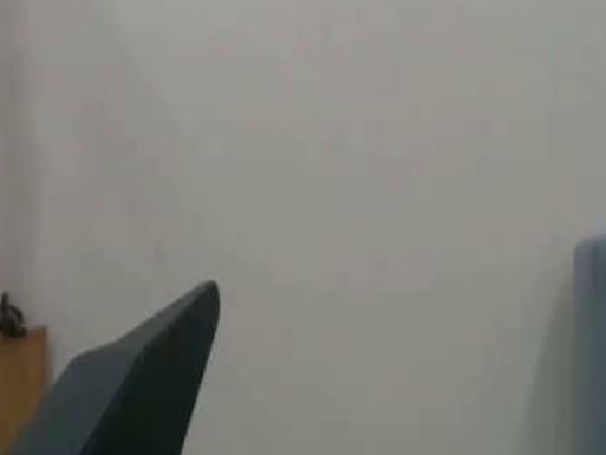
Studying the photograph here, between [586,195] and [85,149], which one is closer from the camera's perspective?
[586,195]

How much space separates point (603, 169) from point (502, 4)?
24.1 centimetres

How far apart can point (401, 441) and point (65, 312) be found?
0.57m

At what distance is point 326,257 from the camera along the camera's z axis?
2.993ft

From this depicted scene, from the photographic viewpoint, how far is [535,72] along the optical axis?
2.719 feet

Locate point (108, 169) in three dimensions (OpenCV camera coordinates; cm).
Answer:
(-31.0, -7.1, 101.3)

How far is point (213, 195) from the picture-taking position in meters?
0.96

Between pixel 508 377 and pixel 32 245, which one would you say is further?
pixel 32 245

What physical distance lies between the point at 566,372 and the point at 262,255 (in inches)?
19.03

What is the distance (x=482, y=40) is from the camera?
851 millimetres

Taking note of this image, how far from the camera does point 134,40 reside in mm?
1006

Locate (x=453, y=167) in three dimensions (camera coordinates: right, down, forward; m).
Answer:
(0.228, -0.069, 0.862)

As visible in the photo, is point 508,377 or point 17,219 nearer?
point 508,377

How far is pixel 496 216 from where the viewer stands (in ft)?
2.77

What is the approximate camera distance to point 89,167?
3.352 ft

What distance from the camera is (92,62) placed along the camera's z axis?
3.362ft

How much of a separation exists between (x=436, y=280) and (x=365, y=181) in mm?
158

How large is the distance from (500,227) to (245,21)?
1.545 feet

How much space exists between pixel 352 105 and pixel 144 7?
1.206ft

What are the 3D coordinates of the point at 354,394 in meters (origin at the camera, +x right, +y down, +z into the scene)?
(0.082, 0.192, 0.896)

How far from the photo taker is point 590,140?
0.81m
